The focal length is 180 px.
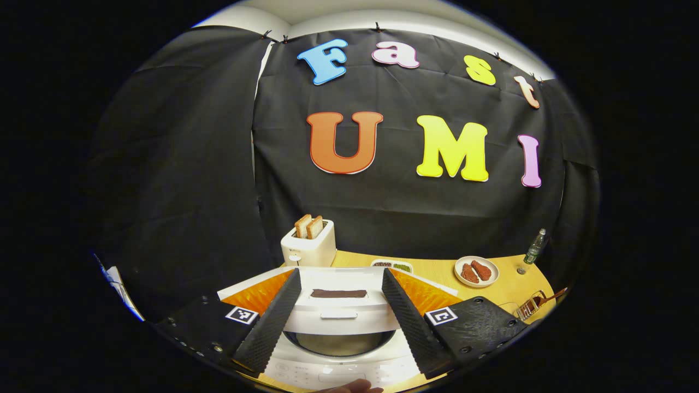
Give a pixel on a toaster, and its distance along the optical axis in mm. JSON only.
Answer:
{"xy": [308, 245], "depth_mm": 464}

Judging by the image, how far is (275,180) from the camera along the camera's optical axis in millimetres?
766

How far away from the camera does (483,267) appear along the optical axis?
48.2 cm

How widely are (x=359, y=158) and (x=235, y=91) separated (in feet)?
2.198

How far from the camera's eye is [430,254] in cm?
75.0

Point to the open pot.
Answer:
(338, 341)

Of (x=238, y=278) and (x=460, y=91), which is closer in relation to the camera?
(x=460, y=91)

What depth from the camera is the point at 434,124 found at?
61.8cm

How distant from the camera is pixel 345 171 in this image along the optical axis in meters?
0.721

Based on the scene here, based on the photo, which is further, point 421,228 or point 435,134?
point 421,228

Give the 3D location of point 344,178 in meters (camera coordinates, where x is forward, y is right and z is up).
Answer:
(0.727, -0.022, 0.102)

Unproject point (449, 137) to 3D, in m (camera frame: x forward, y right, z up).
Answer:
(0.622, 0.432, 0.307)

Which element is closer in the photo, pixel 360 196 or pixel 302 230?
pixel 302 230

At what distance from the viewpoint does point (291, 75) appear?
60.0 cm

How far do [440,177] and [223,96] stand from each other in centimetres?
101.1

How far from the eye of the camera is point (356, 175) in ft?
2.357

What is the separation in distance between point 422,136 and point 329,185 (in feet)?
1.538

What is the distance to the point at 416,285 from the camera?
0.369ft

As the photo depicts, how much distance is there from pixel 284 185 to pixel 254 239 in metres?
0.345
